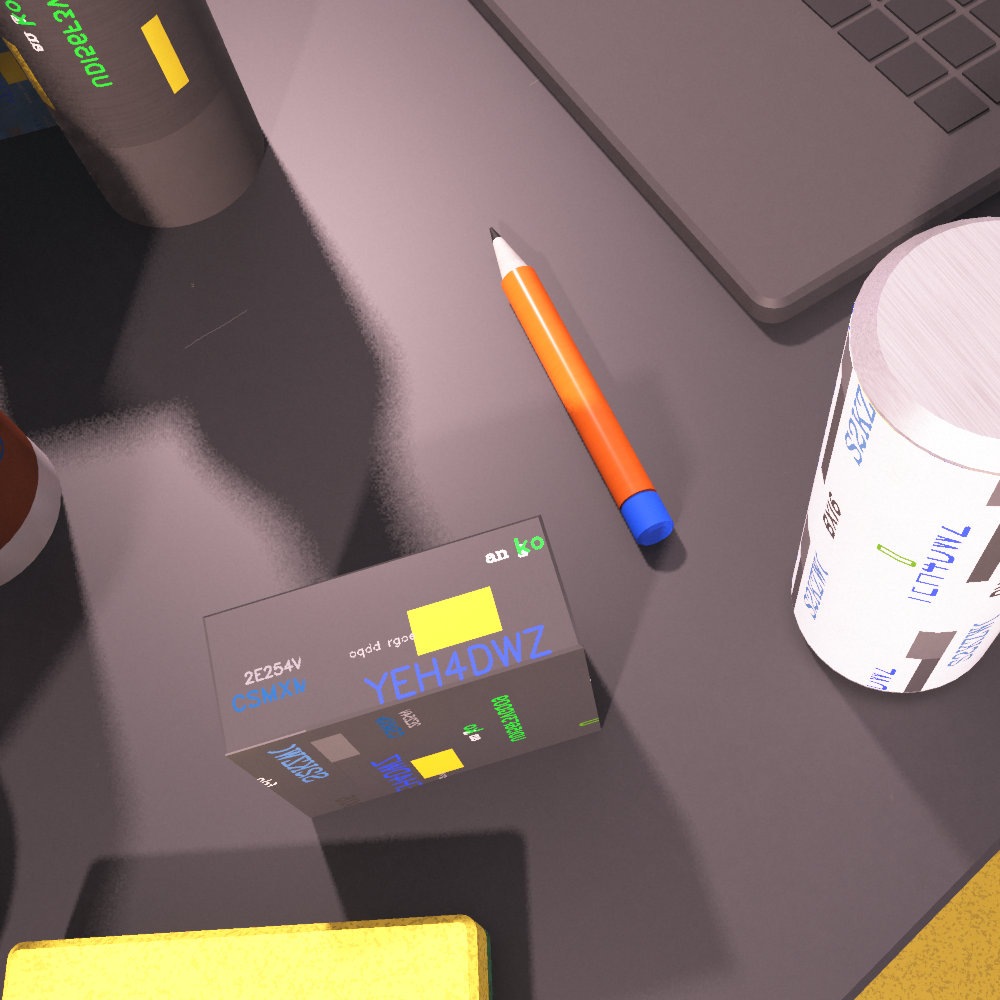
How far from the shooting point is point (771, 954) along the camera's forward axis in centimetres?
29.6

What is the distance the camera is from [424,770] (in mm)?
314

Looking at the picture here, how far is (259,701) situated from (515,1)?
277 mm

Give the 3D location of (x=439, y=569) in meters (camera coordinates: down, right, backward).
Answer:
(0.016, -0.014, -0.275)

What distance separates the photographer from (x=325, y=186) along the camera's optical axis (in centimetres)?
41.8

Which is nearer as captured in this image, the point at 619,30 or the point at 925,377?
the point at 925,377

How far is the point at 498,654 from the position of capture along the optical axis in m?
0.264

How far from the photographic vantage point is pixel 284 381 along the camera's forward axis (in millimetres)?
386

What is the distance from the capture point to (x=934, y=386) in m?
0.207

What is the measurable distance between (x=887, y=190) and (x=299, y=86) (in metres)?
0.209

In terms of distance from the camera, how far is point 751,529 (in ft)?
1.129

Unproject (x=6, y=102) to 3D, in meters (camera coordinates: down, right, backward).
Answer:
(-0.141, -0.175, -0.433)

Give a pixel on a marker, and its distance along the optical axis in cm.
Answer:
[583, 399], 35.6 cm

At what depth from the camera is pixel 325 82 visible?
439 millimetres

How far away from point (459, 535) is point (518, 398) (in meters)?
0.048

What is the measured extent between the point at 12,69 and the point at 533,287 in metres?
0.202

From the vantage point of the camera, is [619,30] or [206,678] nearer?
[206,678]

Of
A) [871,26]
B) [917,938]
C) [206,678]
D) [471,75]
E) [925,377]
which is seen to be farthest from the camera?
[917,938]
